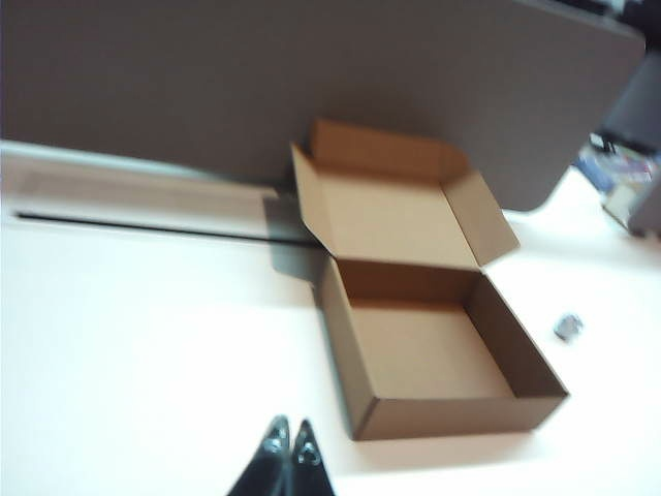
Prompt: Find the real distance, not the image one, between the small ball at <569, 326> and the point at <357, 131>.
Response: I'd say 38.7 centimetres.

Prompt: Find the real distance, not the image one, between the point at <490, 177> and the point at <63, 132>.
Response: I'd say 63.7 centimetres.

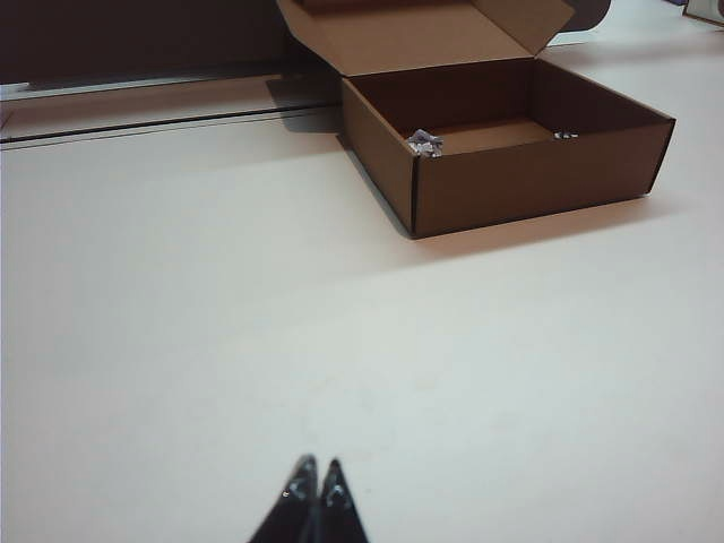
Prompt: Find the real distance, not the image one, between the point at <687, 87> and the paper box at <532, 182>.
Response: I'd say 39.3 centimetres.

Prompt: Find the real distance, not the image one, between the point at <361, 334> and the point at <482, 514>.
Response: I'd say 11.6 centimetres.

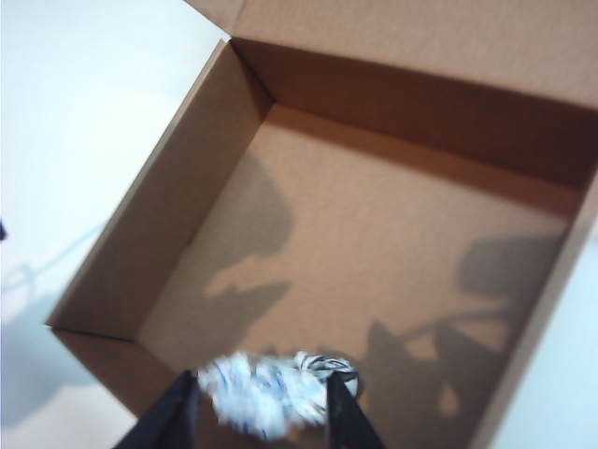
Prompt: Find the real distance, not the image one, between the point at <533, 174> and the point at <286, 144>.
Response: I'd say 14.7 centimetres.

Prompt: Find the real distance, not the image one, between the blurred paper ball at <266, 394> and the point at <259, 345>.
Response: I'd say 4.3 centimetres.

